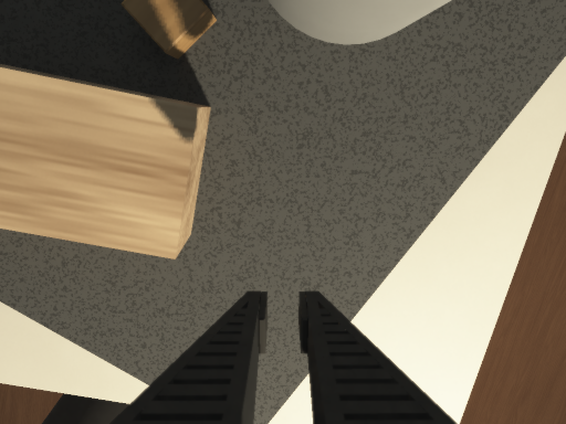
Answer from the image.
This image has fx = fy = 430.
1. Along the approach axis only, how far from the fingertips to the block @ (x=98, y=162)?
Roughly 3.7cm
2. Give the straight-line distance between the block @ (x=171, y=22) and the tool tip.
Roughly 10.7cm
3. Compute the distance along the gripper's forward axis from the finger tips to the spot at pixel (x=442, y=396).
Roughly 7.3cm
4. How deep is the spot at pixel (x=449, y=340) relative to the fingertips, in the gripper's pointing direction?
Roughly 7.4cm
